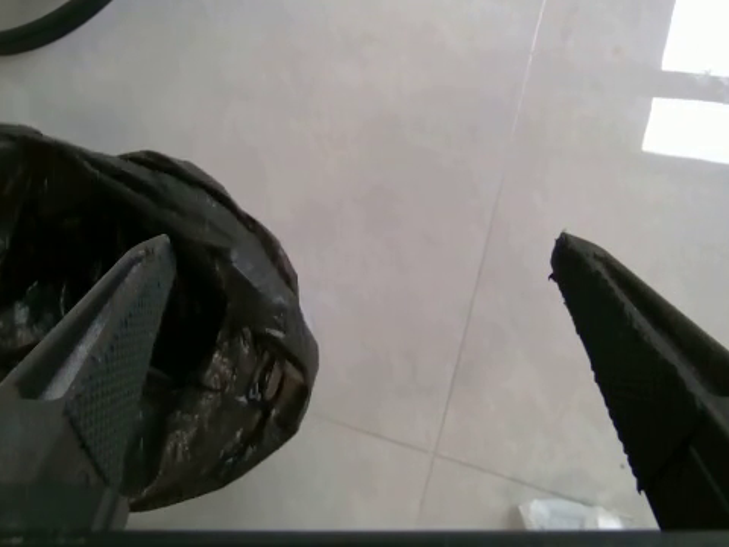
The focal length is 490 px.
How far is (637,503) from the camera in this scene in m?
0.507

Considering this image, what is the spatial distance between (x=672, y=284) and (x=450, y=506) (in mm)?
326

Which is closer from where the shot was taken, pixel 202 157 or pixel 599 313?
pixel 599 313

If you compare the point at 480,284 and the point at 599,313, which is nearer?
the point at 599,313

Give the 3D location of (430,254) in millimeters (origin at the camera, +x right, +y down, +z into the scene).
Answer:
(73, -21, 551)

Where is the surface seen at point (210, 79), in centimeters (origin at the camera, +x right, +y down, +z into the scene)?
(-19.4, -24.5, 60.7)

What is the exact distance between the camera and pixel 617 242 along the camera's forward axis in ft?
1.764

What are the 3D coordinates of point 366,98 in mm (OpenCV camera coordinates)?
(3, -207, 580)

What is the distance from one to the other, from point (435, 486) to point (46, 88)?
703mm

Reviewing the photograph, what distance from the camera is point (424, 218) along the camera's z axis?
0.557 meters

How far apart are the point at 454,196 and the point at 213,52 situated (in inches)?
14.04

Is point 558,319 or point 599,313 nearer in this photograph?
point 599,313

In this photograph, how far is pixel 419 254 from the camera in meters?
0.552

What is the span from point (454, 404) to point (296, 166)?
0.322m

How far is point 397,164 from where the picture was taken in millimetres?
567

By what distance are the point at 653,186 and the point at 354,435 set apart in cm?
41.6

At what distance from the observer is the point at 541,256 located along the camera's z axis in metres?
0.542

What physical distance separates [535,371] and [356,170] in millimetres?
294

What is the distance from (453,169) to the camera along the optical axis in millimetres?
560

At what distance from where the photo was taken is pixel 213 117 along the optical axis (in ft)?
1.965

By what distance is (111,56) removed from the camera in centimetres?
62.9
